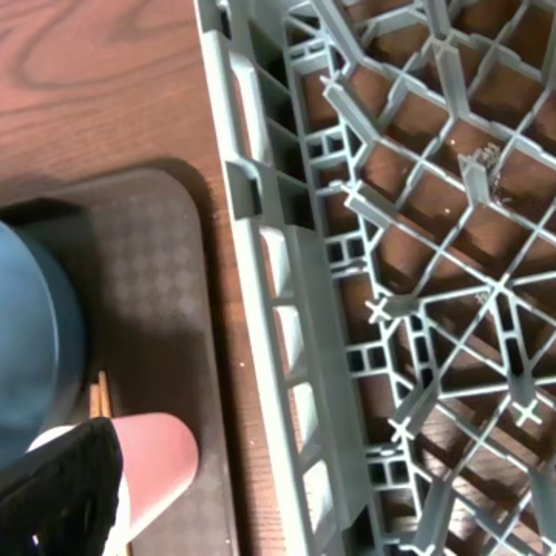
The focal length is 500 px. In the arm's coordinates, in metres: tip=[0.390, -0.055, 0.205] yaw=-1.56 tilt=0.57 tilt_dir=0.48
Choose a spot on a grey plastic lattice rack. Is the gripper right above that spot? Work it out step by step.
Grey plastic lattice rack: at (275, 40)
Spot straight below the gripper: (449, 361)
Gap right in the picture: about -0.104 m
Gap up in the picture: about 0.195 m
Picture right, in the arm's axes = (cos(yaw), sin(yaw)) = (cos(-1.56), sin(-1.56)) = (0.011, -1.000)
Picture up, in the arm's axes = (-sin(yaw), cos(yaw)) = (1.000, 0.011)
Move = gap right * picture right + gap up * picture up = -0.104 * (0.011, -1.000) + 0.195 * (1.000, 0.011) = (0.194, 0.106) m
New position = tip + move = (0.390, -0.055) + (0.194, 0.106) = (0.584, 0.051) m
Length of the move = sqrt(0.194^2 + 0.106^2) = 0.221 m
Lined up (within 0.02 m)? 0.221 >= 0.02, so no
